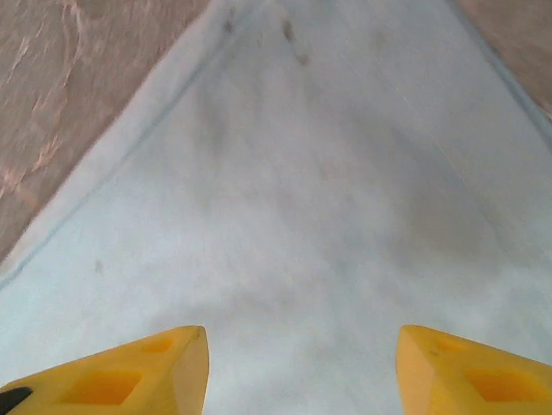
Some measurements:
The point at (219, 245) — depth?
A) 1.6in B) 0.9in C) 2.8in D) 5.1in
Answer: D
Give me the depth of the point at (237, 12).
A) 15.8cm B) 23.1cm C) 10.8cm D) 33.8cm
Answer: C
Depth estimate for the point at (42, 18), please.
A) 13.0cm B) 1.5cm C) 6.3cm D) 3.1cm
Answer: A
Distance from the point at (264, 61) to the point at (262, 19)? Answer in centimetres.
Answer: 1.1cm
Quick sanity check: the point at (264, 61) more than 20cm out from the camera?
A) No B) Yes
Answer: A
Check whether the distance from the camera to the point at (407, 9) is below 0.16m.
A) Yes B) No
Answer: A
